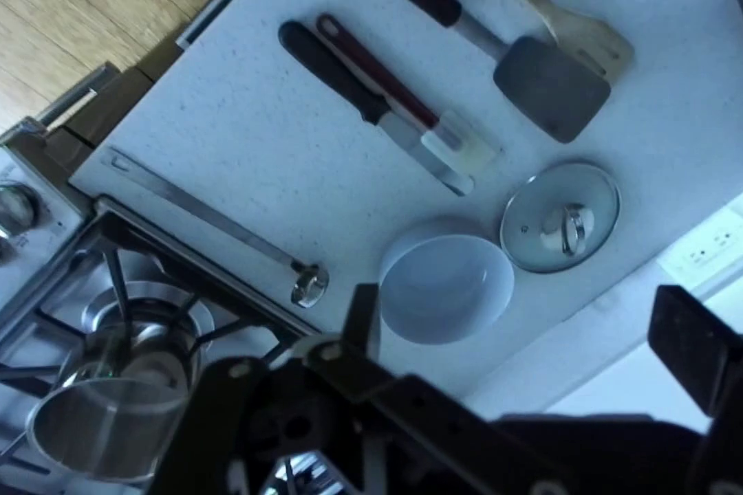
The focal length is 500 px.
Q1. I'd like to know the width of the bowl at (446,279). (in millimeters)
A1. 169 mm

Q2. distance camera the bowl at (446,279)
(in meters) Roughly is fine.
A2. 0.69 m

